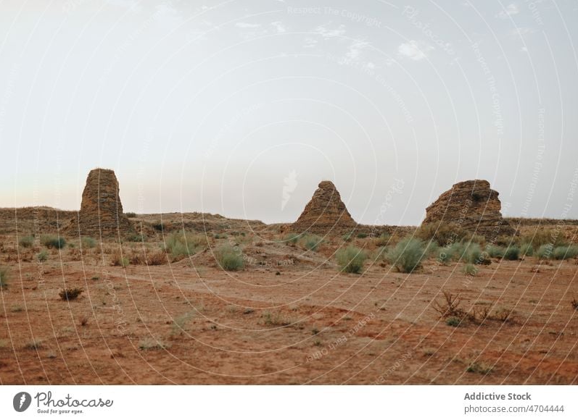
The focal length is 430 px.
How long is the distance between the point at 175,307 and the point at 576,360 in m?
8.03

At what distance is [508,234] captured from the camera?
33422 mm

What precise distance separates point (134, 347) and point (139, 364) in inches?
35.0

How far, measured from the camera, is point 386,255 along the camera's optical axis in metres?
19.3

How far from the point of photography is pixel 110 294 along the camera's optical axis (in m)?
11.6

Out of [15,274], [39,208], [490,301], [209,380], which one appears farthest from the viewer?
[39,208]

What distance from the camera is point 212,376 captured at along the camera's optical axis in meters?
5.92

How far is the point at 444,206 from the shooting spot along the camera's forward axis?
1428 inches

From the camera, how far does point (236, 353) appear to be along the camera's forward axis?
6897 millimetres

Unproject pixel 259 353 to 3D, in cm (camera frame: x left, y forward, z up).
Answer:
(47, 694, -234)

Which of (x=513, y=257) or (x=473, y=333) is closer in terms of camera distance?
(x=473, y=333)

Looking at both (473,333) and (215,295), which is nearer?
(473,333)

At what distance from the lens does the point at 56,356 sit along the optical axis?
6649 mm

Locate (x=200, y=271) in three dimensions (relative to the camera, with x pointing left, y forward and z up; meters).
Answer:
(3.40, 16.36, -2.36)

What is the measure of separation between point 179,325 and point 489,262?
1613 cm

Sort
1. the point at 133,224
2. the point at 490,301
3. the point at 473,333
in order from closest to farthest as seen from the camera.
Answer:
1. the point at 473,333
2. the point at 490,301
3. the point at 133,224

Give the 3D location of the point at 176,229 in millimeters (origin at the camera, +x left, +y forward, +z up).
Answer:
(12706, 48050, -2179)

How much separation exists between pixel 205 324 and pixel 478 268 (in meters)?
13.7

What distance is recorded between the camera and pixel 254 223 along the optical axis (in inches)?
2522

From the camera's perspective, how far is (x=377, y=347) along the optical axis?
23.0ft

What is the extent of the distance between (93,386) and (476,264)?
59.1 feet

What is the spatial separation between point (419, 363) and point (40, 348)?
20.0ft

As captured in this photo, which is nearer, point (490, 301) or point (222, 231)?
point (490, 301)
